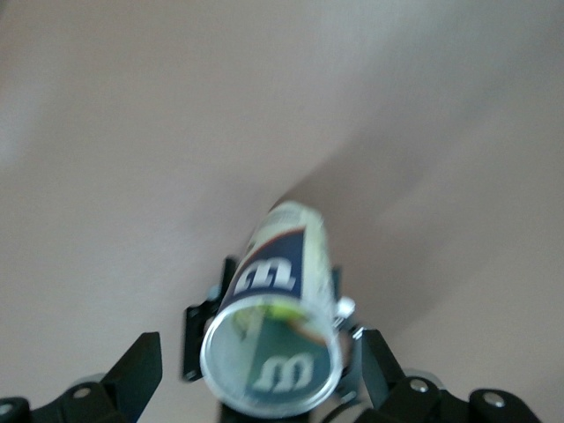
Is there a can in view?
Yep.
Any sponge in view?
Nope.
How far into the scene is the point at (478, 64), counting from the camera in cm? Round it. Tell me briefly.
Depth: 32 cm.
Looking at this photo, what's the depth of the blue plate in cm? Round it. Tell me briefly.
I can't tell, because I don't see any blue plate.
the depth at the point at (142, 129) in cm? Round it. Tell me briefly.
About 35 cm from the camera.
